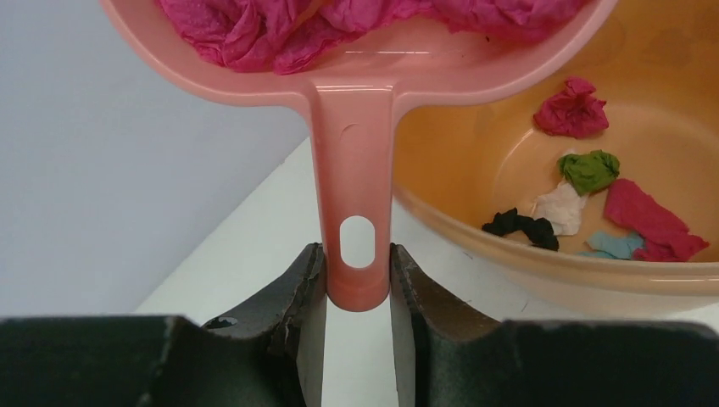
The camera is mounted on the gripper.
Prompt: Q: distance between the spot at (131,268) and the spot at (231,213) in centimetres?
Response: Roughly 14.9 centimeters.

Prompt: camera to the spot at (301,279) distance pls
In centimetres, please.
Response: Roughly 10.2 centimeters.

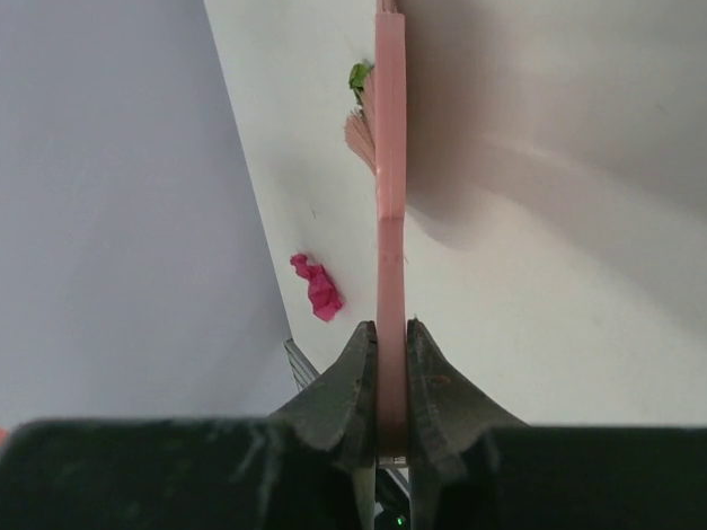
Prompt: Q: distance between the pink hand brush at (390,165) and the green scrap at (358,74) in centimetres?
Response: Roughly 15.0 centimeters.

Prompt: camera to the pink hand brush at (390,165) distance pls
In centimetres, please.
Response: Roughly 12.7 centimeters.

